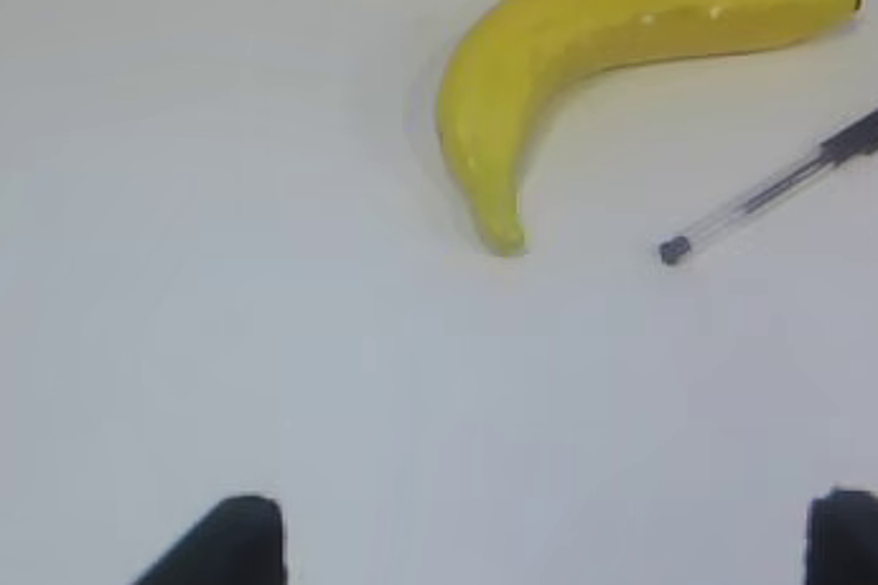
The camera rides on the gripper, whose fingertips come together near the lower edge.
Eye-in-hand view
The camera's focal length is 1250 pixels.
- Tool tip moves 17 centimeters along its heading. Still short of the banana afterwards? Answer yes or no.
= yes
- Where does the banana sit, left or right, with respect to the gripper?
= right
